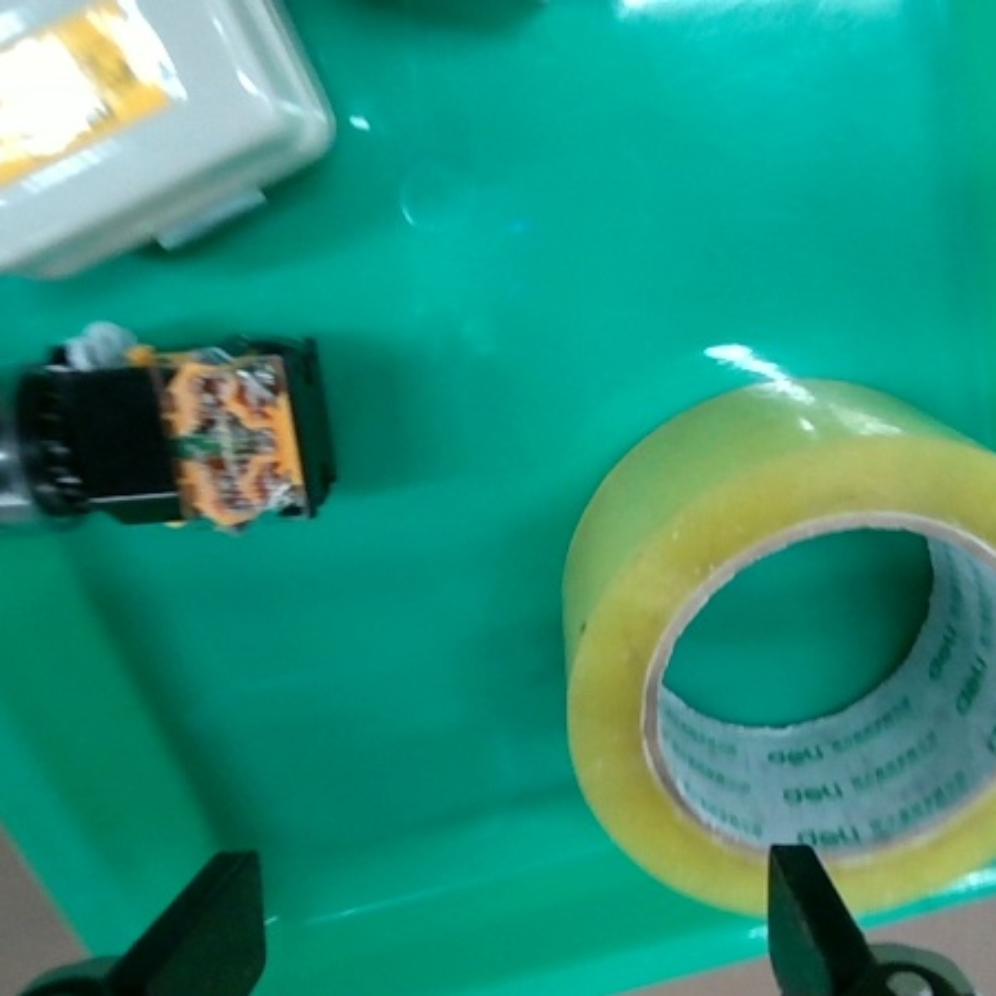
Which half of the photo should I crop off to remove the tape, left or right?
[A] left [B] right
B
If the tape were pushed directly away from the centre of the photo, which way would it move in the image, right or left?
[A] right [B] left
A
